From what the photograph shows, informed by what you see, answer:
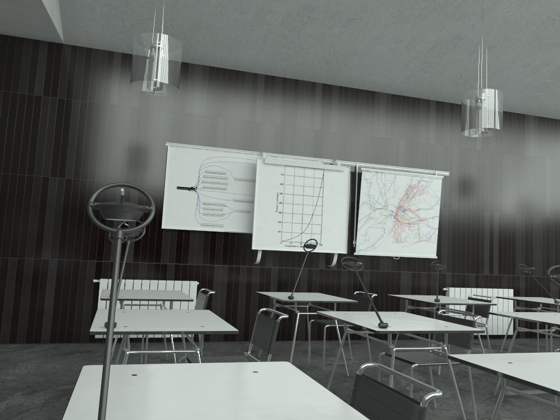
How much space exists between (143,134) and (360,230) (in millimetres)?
2877

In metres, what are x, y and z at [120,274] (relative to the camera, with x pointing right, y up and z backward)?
(-0.80, -0.33, -2.58)

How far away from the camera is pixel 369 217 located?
21.2 feet

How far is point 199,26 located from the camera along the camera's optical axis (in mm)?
5533

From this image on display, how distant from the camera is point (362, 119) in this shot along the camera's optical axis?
6695 millimetres

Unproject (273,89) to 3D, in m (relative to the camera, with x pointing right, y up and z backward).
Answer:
(-0.08, 1.50, -6.37)

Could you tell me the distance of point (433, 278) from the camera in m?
6.80

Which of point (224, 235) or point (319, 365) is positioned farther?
point (224, 235)

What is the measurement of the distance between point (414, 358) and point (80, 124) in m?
4.30

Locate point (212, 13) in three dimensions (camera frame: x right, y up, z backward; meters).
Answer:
(-0.71, 2.07, -5.37)

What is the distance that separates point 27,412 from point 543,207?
702cm

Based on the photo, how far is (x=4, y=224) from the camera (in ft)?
17.4

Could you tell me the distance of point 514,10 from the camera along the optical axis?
5.50 metres

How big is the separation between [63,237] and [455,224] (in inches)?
195

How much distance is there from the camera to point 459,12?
5503mm

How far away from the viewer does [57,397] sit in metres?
3.50

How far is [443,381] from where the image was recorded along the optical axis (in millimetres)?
4447

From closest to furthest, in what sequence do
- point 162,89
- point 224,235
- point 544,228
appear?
1. point 162,89
2. point 224,235
3. point 544,228

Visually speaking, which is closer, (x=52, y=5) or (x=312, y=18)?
(x=52, y=5)

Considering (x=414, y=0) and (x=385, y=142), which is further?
(x=385, y=142)

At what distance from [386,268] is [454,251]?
3.48 ft

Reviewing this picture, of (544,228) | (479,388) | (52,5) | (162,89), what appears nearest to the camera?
(162,89)

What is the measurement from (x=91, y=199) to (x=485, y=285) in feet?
22.3
